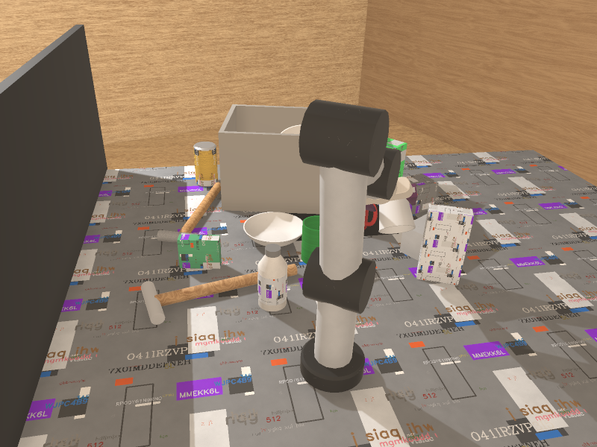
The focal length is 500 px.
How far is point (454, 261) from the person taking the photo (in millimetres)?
1053

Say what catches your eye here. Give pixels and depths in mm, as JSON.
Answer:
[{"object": "hammer", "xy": [195, 292], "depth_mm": 994}, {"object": "bottle", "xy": [272, 279], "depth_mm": 943}, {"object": "box", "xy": [199, 251], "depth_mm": 1080}, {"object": "cup", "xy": [395, 217], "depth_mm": 1013}]

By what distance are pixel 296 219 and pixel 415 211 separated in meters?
0.35

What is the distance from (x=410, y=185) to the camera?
0.90 m

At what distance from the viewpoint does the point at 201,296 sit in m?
1.00

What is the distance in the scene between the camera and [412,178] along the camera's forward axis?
137.5 cm

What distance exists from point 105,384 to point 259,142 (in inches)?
26.82

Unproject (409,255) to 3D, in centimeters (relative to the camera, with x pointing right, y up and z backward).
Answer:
(26.3, -7.5, -117.6)

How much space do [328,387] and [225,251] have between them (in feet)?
1.56

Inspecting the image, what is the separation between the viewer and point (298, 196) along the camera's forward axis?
1.32 metres

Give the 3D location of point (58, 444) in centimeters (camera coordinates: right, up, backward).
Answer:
(-34.2, -31.5, -70.6)

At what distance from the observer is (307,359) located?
2.693 feet

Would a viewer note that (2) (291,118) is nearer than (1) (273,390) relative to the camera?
No

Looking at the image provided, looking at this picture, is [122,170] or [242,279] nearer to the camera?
[242,279]

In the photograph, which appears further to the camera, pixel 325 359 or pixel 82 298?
pixel 82 298

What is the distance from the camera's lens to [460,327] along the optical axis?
0.96 metres

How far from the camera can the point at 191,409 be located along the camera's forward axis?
0.77m

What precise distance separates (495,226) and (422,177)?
234mm
